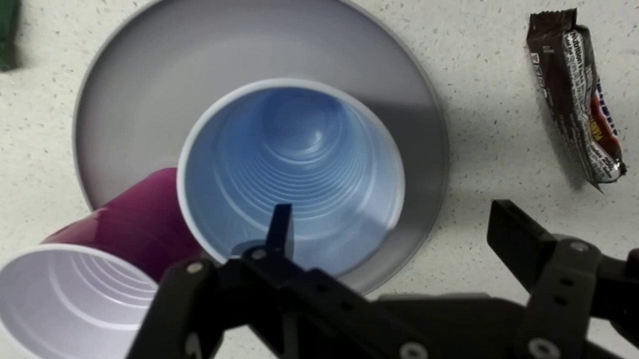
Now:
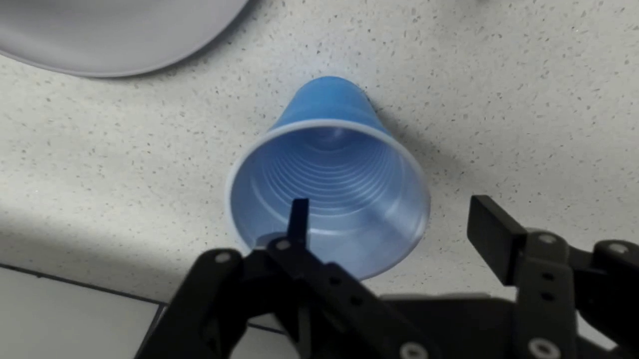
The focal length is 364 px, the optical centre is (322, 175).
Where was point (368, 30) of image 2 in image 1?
hidden
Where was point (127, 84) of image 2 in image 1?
hidden
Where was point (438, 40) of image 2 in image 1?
[563, 217]
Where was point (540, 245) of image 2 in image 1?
on the gripper
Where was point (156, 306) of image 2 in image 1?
out of view
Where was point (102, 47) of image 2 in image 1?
hidden
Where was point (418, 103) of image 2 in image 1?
hidden
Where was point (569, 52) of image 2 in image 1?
out of view
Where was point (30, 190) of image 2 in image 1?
out of view
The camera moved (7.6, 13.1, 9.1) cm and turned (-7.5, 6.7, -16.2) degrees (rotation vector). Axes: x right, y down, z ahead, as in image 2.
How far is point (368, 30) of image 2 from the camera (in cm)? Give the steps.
Same point in image 1: hidden, so can't triangulate
Depth by eye ~ 23.4 cm
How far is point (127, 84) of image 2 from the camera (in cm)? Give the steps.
Same point in image 1: hidden, so can't triangulate
Depth by eye ~ 25.7 cm
